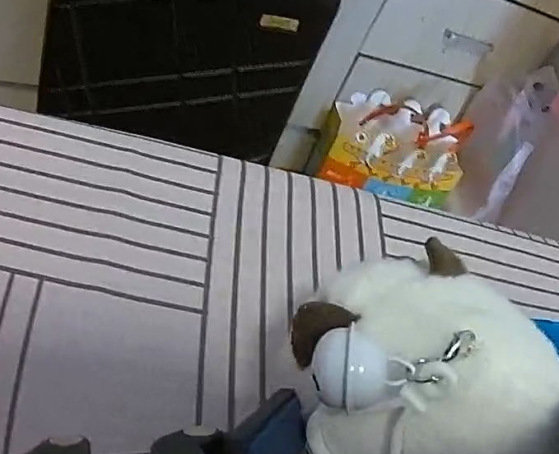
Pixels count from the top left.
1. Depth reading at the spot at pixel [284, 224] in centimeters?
23.8
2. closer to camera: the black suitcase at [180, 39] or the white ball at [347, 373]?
white ball
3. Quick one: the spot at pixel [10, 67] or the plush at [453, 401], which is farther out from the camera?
spot at pixel [10, 67]
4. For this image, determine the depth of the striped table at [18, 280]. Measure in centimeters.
18.4
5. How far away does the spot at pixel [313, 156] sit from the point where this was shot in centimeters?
114.8
